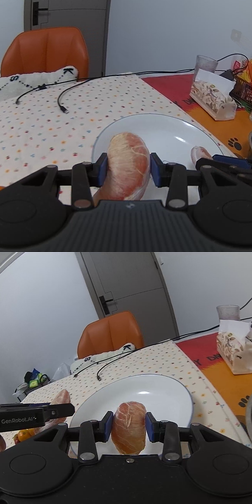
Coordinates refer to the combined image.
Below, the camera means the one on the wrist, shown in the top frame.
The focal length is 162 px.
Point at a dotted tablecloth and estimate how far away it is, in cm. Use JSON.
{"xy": [34, 125], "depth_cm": 29.4}
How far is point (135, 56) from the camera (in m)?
1.290
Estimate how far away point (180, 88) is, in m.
0.527
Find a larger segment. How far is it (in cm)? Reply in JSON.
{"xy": [129, 166], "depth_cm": 12.5}
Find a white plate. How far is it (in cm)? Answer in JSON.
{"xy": [175, 129], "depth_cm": 29.1}
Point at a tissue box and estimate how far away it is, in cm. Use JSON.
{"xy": [212, 97], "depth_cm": 38.9}
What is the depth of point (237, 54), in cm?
60.3
